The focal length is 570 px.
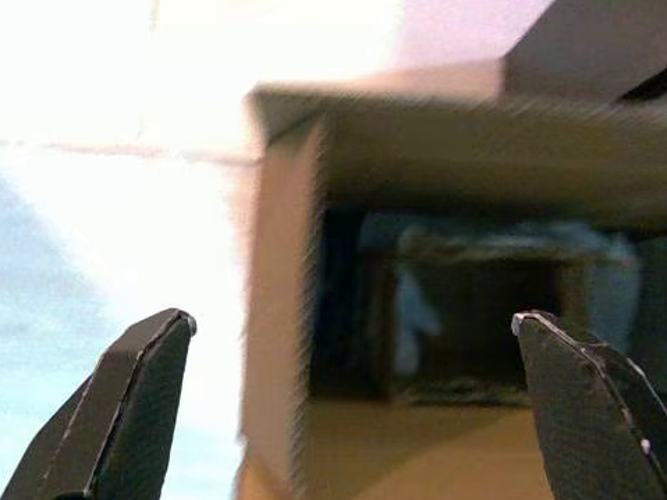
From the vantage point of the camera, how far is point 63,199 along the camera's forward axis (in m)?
0.641

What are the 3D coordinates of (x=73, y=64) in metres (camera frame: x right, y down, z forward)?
(-0.311, -0.221, 0.671)

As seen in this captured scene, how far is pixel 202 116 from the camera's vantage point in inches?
26.00

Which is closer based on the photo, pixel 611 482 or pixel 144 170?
pixel 611 482

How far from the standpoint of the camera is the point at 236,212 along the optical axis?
0.641 meters

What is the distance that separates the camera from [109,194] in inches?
25.28

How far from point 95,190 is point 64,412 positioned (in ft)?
2.036

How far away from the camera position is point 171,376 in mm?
96

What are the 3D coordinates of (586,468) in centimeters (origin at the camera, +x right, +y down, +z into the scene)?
(3.8, 3.3, 8.4)

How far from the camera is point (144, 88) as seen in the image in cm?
66.6

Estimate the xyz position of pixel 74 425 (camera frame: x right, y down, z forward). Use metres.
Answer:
(-0.035, 0.023, 0.073)

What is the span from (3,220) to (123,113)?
0.603 ft

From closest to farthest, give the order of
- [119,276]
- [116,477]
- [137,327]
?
[116,477], [137,327], [119,276]

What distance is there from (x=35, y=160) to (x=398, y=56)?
442 millimetres

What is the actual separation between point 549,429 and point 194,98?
0.637 m

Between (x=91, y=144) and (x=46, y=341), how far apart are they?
0.231 m

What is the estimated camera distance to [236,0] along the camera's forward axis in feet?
2.260

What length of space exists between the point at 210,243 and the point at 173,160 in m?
0.107

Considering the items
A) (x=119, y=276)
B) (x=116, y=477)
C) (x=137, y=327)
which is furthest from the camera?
(x=119, y=276)

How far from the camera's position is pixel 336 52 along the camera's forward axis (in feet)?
2.224

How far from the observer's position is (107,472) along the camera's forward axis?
69 mm

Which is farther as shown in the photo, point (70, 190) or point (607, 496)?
point (70, 190)
